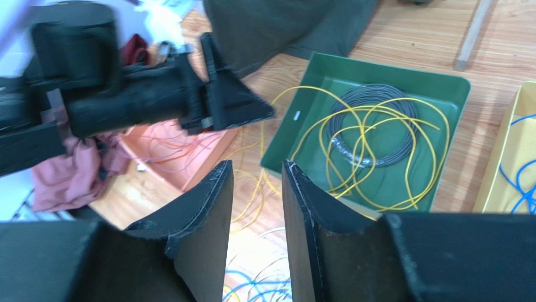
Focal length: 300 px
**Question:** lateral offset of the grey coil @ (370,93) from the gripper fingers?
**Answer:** 16.2 cm to the right

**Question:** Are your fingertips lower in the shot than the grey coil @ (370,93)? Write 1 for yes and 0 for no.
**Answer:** 1

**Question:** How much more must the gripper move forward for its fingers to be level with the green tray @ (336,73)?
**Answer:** about 27.7 cm

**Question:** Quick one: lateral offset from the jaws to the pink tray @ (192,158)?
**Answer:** 11.1 cm to the left

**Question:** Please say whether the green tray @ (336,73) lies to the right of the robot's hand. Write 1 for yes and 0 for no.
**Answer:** 1

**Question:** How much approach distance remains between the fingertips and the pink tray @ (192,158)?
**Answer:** about 21.1 cm

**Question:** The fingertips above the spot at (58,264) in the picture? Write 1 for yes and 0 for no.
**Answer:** 1

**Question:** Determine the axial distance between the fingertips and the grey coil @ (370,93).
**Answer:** about 23.2 cm

